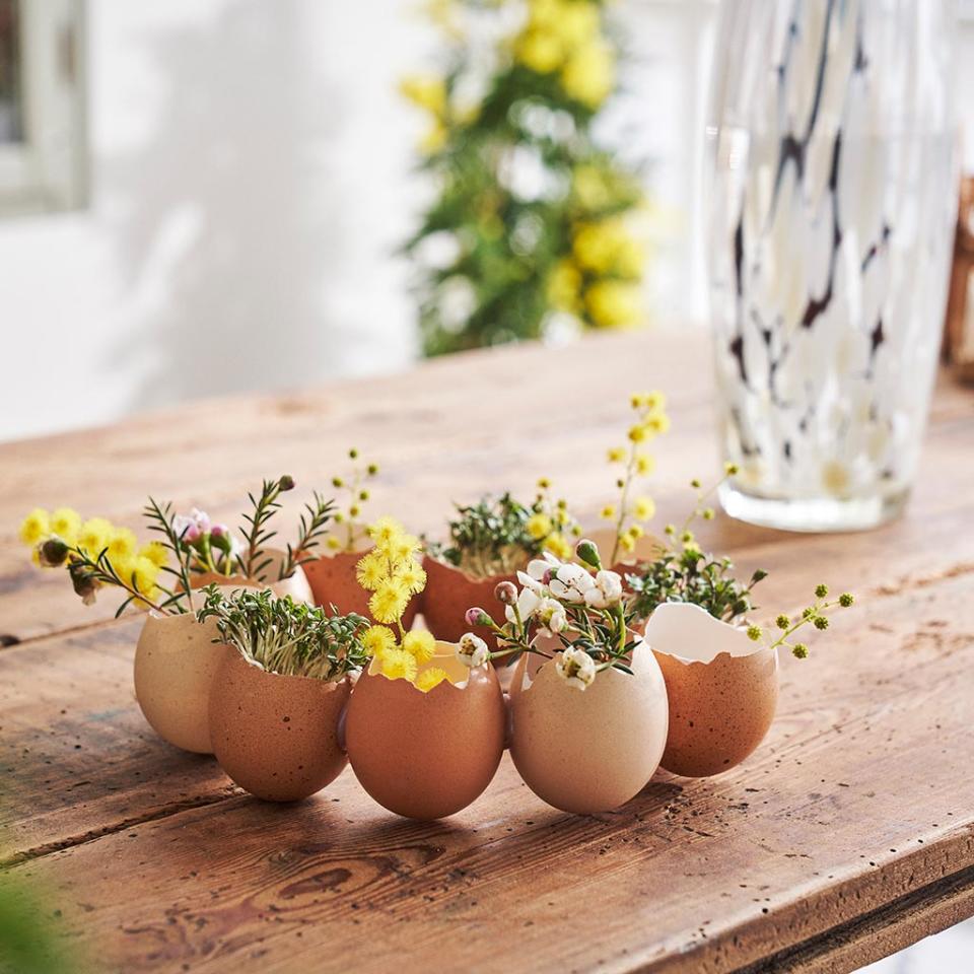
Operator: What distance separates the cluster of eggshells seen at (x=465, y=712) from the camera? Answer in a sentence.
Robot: Measured from the camera, the cluster of eggshells seen at (x=465, y=712) is 23.2 inches away.
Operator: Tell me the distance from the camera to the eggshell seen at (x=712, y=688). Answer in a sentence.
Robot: The estimated depth of the eggshell seen at (x=712, y=688) from the camera is 24.3 inches.
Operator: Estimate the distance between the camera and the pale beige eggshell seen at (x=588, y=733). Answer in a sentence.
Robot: From the viewpoint of this photo, the pale beige eggshell seen at (x=588, y=733) is 23.2 inches away.
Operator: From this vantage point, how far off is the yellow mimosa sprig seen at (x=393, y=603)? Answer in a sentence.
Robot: The yellow mimosa sprig seen at (x=393, y=603) appears at a camera distance of 23.1 inches.
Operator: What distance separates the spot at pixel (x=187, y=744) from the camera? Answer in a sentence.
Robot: As far as I can tell, the spot at pixel (x=187, y=744) is 25.3 inches from the camera.
